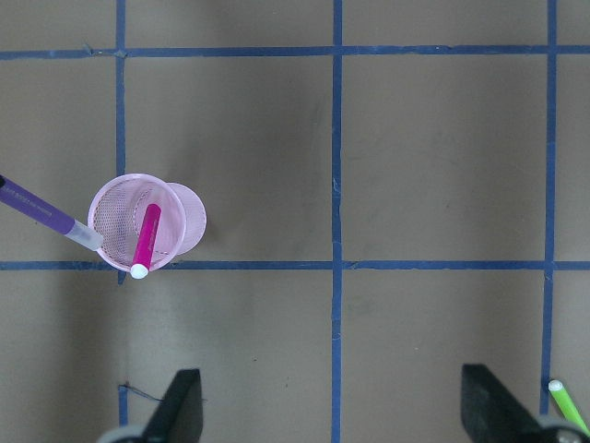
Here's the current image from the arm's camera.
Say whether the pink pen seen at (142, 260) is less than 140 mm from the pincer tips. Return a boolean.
false

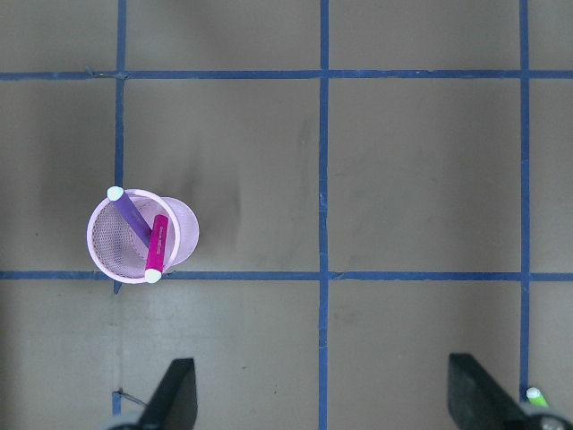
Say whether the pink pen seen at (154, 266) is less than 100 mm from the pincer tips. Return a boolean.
false

